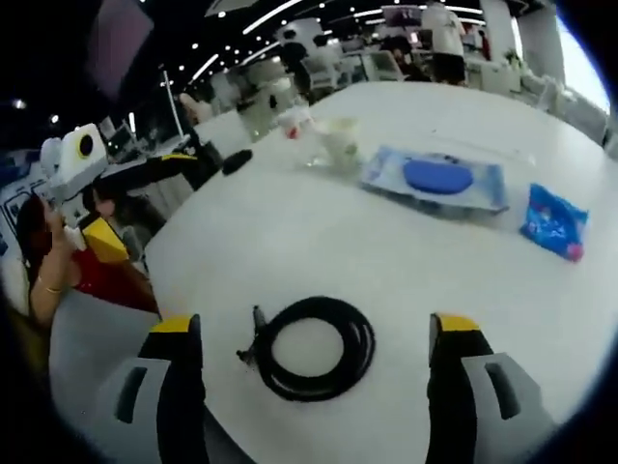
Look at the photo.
Judging by eye, the point at (x=210, y=85) is 3671 millimetres from the camera.
Along the camera's viewing axis, the point at (x=253, y=191) is 387 millimetres out.
The distance between the lens and the point at (x=310, y=71) is 2259 millimetres.
Of the two, the point at (x=224, y=150) and the point at (x=212, y=287), the one nearest the camera is the point at (x=212, y=287).
The depth of the point at (x=281, y=164) is 425 millimetres.
Along the camera's viewing axis, the point at (x=423, y=308) is 157 millimetres out.
Measured point to point, the point at (x=253, y=191) and the point at (x=310, y=71) are 2838 millimetres apart.
